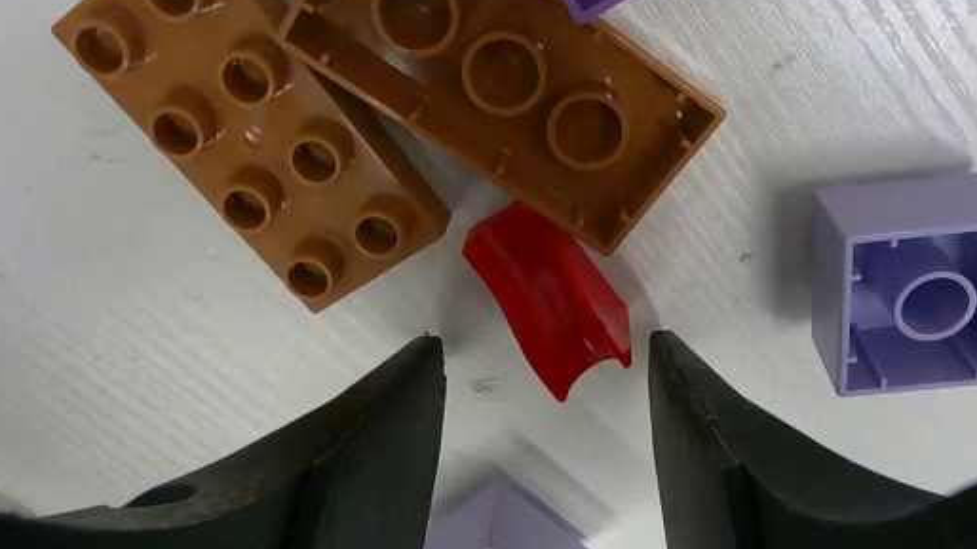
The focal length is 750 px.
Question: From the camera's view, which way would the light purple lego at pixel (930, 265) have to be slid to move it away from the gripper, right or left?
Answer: right

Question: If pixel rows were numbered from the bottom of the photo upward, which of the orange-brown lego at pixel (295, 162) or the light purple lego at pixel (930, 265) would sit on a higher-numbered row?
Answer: the orange-brown lego

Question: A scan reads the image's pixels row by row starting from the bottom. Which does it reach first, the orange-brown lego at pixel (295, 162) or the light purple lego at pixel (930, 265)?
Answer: the light purple lego

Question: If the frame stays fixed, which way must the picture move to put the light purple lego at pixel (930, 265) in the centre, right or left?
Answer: left

